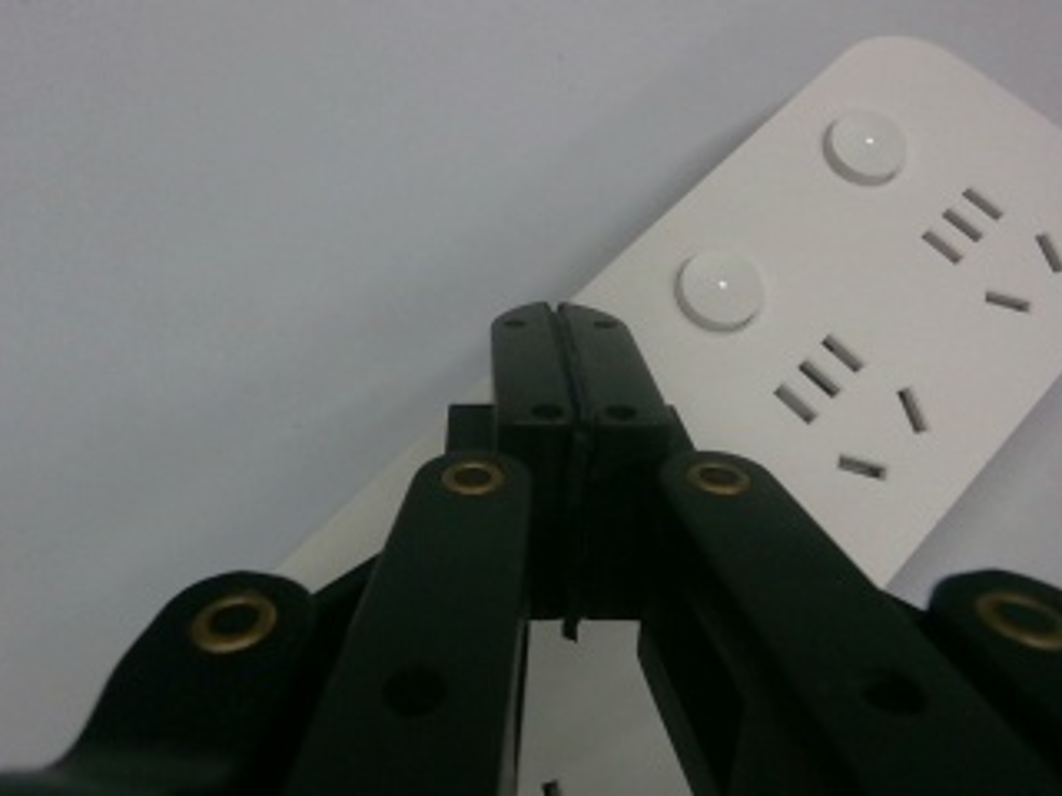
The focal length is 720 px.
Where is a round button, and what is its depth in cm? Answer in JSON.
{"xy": [721, 290], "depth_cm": 12.1}
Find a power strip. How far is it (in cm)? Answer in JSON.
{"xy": [927, 300], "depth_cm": 12.3}
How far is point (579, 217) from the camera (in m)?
0.163
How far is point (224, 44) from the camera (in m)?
0.177
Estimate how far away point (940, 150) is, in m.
0.132
